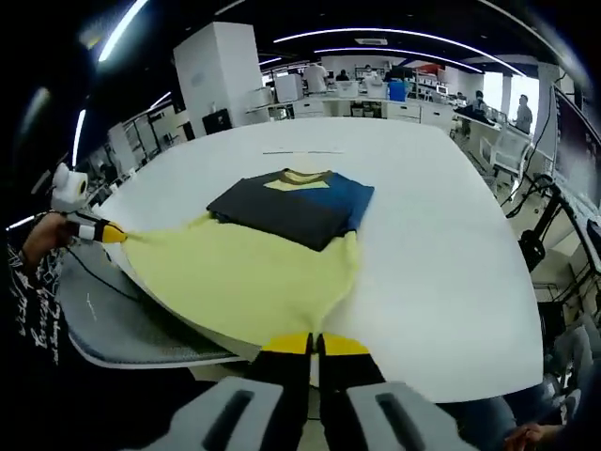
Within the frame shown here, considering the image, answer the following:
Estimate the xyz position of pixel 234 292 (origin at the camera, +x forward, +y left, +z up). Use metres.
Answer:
(0.204, 0.086, -0.059)

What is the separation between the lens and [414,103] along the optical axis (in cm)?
167.4

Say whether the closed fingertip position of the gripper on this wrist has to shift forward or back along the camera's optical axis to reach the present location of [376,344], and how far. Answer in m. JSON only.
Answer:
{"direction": "forward", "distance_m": 0.058}

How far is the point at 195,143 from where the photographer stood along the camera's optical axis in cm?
118.8

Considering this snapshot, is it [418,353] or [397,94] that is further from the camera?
[397,94]

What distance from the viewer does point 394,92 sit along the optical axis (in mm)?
1710

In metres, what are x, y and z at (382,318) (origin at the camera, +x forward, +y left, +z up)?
(0.206, -0.083, -0.091)

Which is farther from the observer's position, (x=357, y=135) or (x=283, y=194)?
(x=357, y=135)

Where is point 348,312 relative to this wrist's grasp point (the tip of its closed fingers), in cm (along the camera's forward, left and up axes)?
(9.1, -3.3, -2.9)

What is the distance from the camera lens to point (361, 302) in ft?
0.742

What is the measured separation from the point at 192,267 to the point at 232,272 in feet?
0.221

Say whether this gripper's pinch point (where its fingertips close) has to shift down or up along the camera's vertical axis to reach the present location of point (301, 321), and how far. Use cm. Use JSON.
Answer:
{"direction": "down", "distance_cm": 2.1}

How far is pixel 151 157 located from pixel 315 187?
22.475 feet

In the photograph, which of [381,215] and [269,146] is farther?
[269,146]

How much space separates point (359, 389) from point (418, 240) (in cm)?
27.9

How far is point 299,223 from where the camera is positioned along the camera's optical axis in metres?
0.320

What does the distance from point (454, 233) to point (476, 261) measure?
0.219 ft

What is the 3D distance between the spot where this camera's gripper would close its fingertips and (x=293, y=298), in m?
0.082

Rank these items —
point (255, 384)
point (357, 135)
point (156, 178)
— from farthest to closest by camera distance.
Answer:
point (156, 178) → point (357, 135) → point (255, 384)

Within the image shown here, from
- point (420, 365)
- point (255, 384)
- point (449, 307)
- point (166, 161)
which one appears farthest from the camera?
point (166, 161)

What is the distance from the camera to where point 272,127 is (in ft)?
3.203

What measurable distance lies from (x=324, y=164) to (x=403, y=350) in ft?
1.535

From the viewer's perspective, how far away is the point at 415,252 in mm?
266

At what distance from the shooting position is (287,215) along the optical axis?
13.26 inches

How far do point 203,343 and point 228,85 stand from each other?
3156 mm

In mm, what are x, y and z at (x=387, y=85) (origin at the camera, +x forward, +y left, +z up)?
(1680, -903, 1842)

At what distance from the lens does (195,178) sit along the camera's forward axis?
0.608 metres
